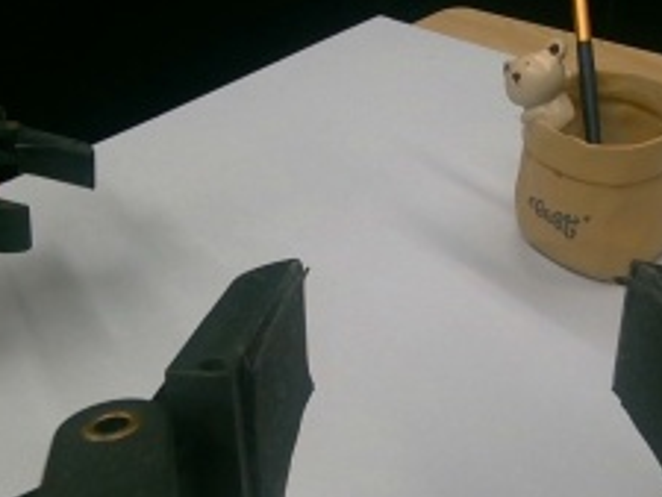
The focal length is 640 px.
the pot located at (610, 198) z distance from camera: 26.9 cm
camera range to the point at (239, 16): 102.8 cm
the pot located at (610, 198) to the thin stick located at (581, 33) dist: 8.4 cm
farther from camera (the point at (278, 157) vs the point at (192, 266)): the point at (278, 157)
